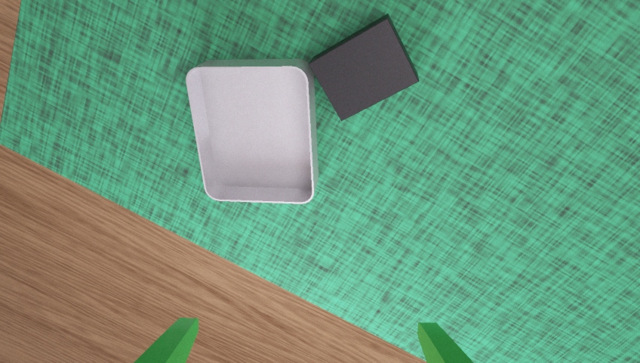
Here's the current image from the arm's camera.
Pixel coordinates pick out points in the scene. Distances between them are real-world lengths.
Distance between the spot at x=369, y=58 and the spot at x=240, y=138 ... 0.174 m
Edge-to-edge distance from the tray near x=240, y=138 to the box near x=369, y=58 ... 0.007 m
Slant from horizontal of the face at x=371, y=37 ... 0°
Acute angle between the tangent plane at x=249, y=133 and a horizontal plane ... 0°
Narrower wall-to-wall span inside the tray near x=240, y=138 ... 0.120 m
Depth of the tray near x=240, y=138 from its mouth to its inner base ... 0.032 m
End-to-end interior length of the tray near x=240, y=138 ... 0.145 m
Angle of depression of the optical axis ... 62°
